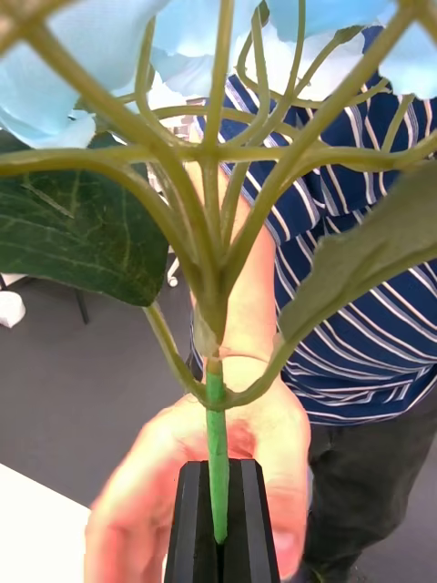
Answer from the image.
Point column 49, row 516: more than 1 meter from the lens or not?
a. No
b. Yes
a
Order point column 165, row 392 and point column 57, row 310 by distance to the camera: which is closest?
a. point column 165, row 392
b. point column 57, row 310
a
How much farther from the camera is point column 27, row 334 than point column 89, row 411?
a. 1.38 meters
b. 0.80 meters
c. 0.47 meters
c
camera to point column 120, row 413 distance pls
a. 1.51 meters
b. 0.36 meters
c. 0.74 meters
a
what depth is point column 150, row 414 at
a. 1.50 meters
b. 3.22 meters
c. 0.69 meters
d. 6.95 meters
a
